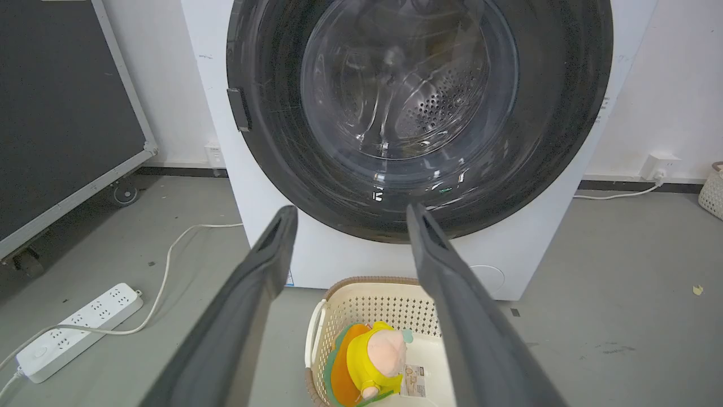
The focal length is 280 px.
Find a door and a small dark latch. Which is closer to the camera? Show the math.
Door: pixel (558, 113), depth ≈ 34.4 cm
Small dark latch: pixel (239, 109), depth ≈ 38.8 cm
Compare the depths: 34.4 < 38.8
Answer: door
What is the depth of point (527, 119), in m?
0.364
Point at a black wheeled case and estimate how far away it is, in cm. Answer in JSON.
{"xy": [56, 113], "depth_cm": 73.3}
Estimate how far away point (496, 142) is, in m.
0.410
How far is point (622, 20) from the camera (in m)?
0.310
